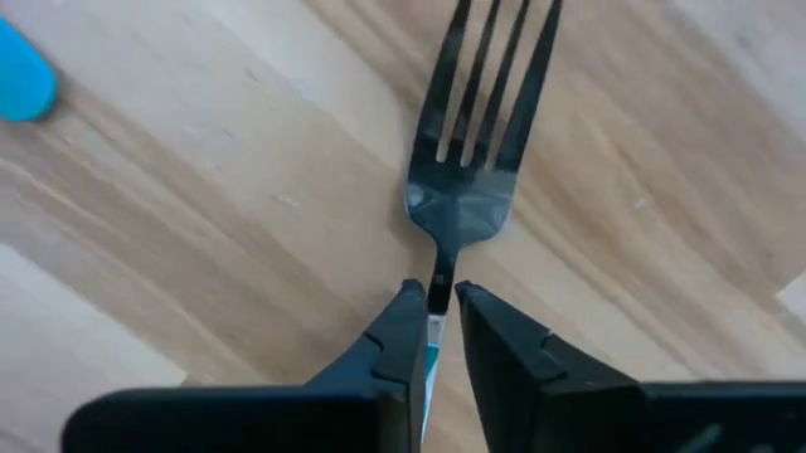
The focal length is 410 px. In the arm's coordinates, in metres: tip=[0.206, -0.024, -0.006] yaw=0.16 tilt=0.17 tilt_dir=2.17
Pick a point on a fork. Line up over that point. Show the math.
Fork: at (472, 189)
Where the gripper would land: (448, 296)
Error right in the picture ≈ 0.006 m
Error up in the picture ≈ 0.028 m
Picture right, in the arm's axes = (cos(yaw), sin(yaw)) = (cos(0.16), sin(0.16)) = (0.987, 0.159)
Picture up, in the arm's axes = (-sin(yaw), cos(yaw)) = (-0.159, 0.987)
Move = error right * picture right + error up * picture up = 0.006 * (0.987, 0.159) + 0.028 * (-0.159, 0.987) = (0.001, 0.029) m
Goal = tip + move = (0.206, -0.024) + (0.001, 0.029) = (0.207, 0.005) m
Length of the move = sqrt(0.001^2 + 0.029^2) = 0.029 m
Lined up already (within 0.02 m)? 0.029 >= 0.02, so no
